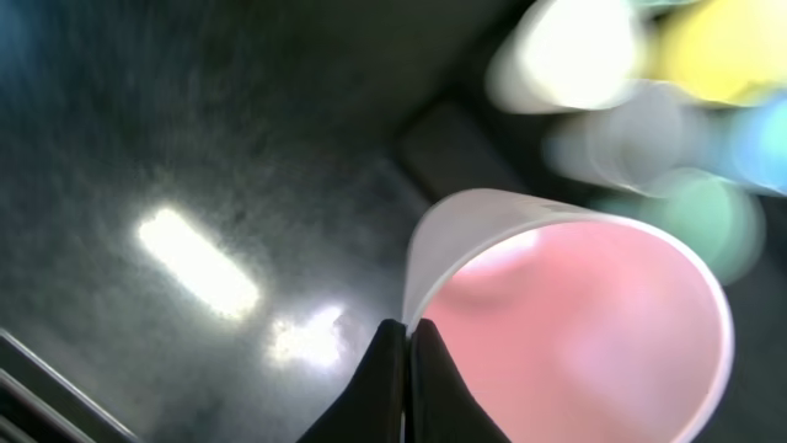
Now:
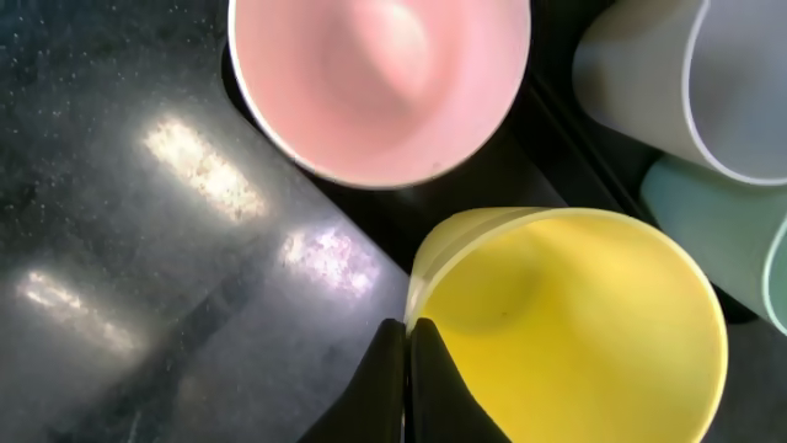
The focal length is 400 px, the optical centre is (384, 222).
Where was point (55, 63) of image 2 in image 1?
[268, 145]
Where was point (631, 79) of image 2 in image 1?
[578, 153]
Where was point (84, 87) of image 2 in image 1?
[281, 158]
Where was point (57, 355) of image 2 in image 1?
[233, 329]
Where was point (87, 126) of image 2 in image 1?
[279, 179]
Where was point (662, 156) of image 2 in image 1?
[601, 198]
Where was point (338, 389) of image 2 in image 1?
on the gripper
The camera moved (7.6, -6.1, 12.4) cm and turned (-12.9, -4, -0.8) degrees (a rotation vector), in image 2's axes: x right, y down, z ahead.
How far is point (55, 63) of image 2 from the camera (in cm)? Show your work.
In image 1: (268, 145)
Lens distortion: small
Without the rotation = (268, 145) rotated by (12.9, 4, 0.8) degrees = (292, 46)
Parallax in x = 292 - 55 = 237 px
Pixels from centre = 292 - 384 = -92 px
Depth = (focal length × move right - pixels from centre × move ahead) / parallax = (400 × 7.6 - (-92) × 12.4) / 237 = (3040 - (-1140.8)) / 237 = 4180.8 / 237 = 17.6 cm
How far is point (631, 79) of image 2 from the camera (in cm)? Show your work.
In image 1: (578, 153)
Lens distortion: small
Without the rotation = (578, 153) rotated by (12.9, 4, 0.8) degrees = (631, 53)
Parallax in y = 53 - 79 = -26 px
Pixels from centre = 53 - 222 = -169 px
Depth = (focal length × move down - pixels from centre × move ahead) / parallax = (400 × (-6.1) - (-169) × 12.4) / (-26) = (-2440 - (-2095.6)) / (-26) = -344.4 / (-26) = 13.2 cm
